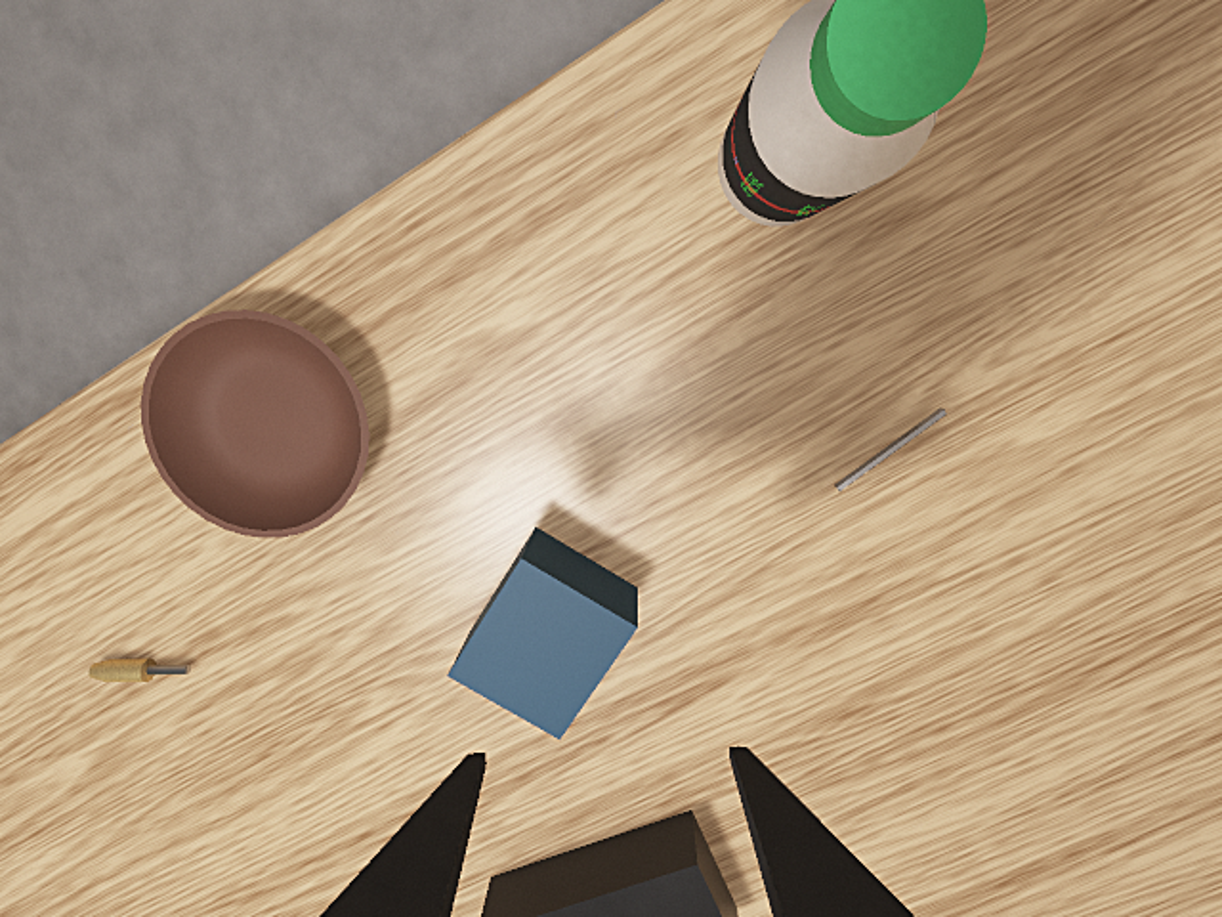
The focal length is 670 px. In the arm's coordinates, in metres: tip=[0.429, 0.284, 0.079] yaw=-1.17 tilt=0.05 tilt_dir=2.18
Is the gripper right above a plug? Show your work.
Plug: at (132, 669)
Spot straight below the gripper: (616, 621)
Error right in the image ≈ -0.209 m
Error up in the image ≈ -0.036 m
Image right, in the arm's axes = (cos(yaw), sin(yaw)) = (cos(-1.17), sin(-1.17)) = (0.390, -0.921)
Image up, in the arm's axes = (-sin(yaw), cos(yaw)) = (0.921, 0.390)
Move = error right × image right + error up × image up = -0.209 × (0.390, -0.921) + (-0.036) × (0.921, 0.390) = (-0.115, 0.178) m
Target = tip + move = (0.429, 0.284) + (-0.115, 0.178) = (0.314, 0.462) m
Distance to move = √((-0.115)² + 0.178²) = 0.212 m
Lined up (within 0.02 m)? 0.212 ≥ 0.02, so no
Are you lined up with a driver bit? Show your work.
Driver bit: at (890, 449)
Spot straight below the gripper: (616, 621)
Error right in the image ≈ 0.106 m
Error up in the image ≈ 0.057 m
Image right, in the arm's axes = (cos(yaw), sin(yaw)) = (cos(-1.17), sin(-1.17)) = (0.390, -0.921)
Image up, in the arm's axes = (-sin(yaw), cos(yaw)) = (0.921, 0.390)
Move = error right × image right + error up × image up = 0.106 × (0.390, -0.921) + 0.057 × (0.921, 0.390) = (0.094, -0.075) m
Target = tip + move = (0.429, 0.284) + (0.094, -0.075) = (0.523, 0.209) m
Distance to move = √(0.094² + (-0.075)²) = 0.120 m
Lined up (within 0.02 m)? 0.120 ≥ 0.02, so no
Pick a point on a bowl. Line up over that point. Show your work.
Bowl: at (254, 423)
Spot straight below the gripper: (616, 621)
Error right in the image ≈ -0.143 m
Error up in the image ≈ 0.069 m
Image right, in the arm's axes = (cos(yaw), sin(yaw)) = (cos(-1.17), sin(-1.17)) = (0.390, -0.921)
Image up, in the arm's axes = (-sin(yaw), cos(yaw)) = (0.921, 0.390)
Move = error right × image right + error up × image up = -0.143 × (0.390, -0.921) + 0.069 × (0.921, 0.390) = (0.008, 0.159) m
Target = tip + move = (0.429, 0.284) + (0.008, 0.159) = (0.437, 0.443) m
Distance to move = √(0.008² + 0.159²) = 0.159 m
Already lined up (within 0.02 m)? 0.159 ≥ 0.02, so no
